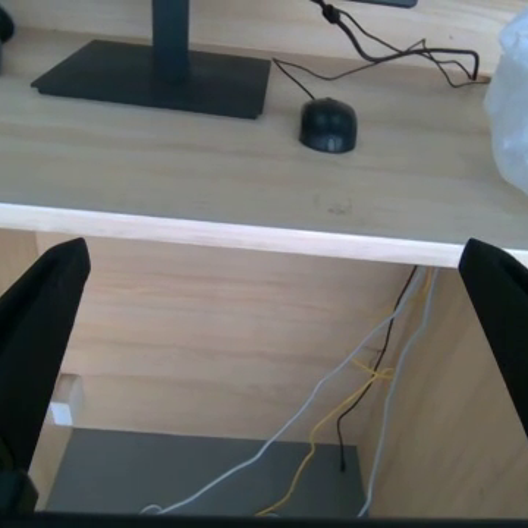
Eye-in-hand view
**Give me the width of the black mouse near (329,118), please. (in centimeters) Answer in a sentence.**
Edge to edge, the black mouse near (329,118) spans 4.9 cm.

